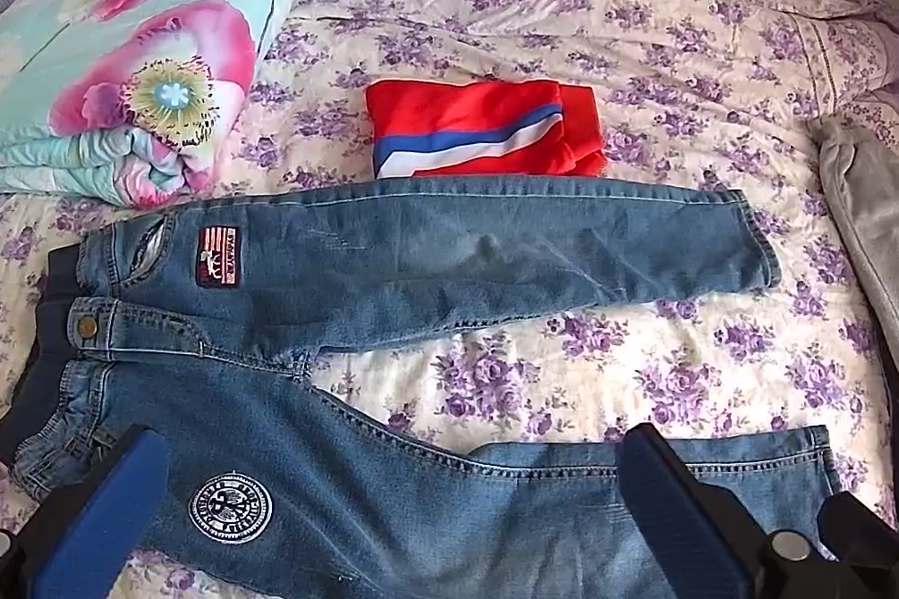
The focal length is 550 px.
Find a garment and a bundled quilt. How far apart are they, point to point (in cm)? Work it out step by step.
Garment: pixel (428, 128), depth ≈ 49.6 cm
Bundled quilt: pixel (109, 84), depth ≈ 42.8 cm
Gap across the image ≈ 29.0 cm
Depth gap = 49.6 - 42.8 = 6.8 cm
Total distance = √(gap across the image² + depth gap²) = √(29.0² + 6.8²) = 29.8 cm
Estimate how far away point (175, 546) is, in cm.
29.2
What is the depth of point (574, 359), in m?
0.395
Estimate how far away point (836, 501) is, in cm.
10.9
